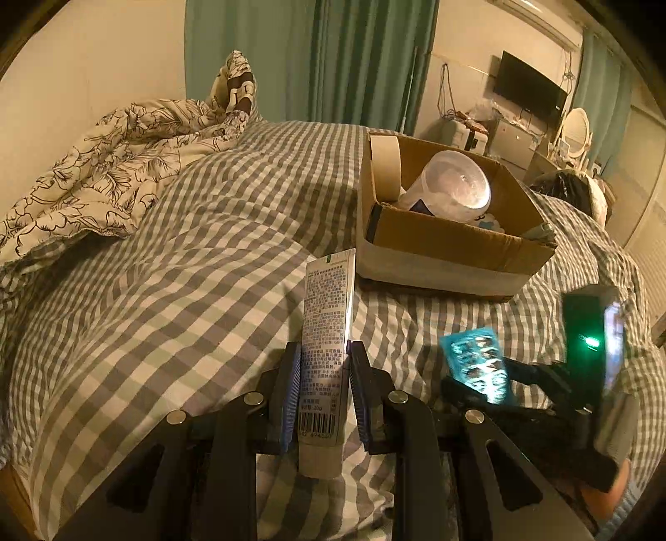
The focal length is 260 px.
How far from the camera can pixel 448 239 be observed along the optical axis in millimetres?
200

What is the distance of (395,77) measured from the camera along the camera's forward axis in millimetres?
1519

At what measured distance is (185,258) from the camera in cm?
17.1

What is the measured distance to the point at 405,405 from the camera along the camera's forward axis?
0.073 meters

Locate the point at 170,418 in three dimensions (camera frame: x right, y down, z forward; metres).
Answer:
(-0.049, 0.043, 0.063)

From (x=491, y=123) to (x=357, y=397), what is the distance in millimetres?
2133

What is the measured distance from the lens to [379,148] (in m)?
0.233

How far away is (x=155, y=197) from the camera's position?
300mm

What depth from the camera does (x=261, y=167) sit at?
0.341 m

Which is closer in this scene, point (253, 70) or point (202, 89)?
point (202, 89)

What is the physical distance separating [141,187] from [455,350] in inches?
17.75

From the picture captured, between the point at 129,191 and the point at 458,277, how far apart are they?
457 millimetres

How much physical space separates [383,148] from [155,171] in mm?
329

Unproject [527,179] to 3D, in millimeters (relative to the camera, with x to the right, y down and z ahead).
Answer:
(1615, -838, 1414)

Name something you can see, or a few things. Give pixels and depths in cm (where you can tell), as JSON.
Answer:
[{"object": "clear plastic container", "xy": [452, 189]}, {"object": "white ointment tube", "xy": [326, 333], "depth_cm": 11.5}, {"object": "checked bed", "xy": [187, 266], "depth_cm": 15.4}]

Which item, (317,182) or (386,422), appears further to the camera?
(317,182)

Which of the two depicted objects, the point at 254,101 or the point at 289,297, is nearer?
the point at 289,297

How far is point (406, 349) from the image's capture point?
0.212 meters
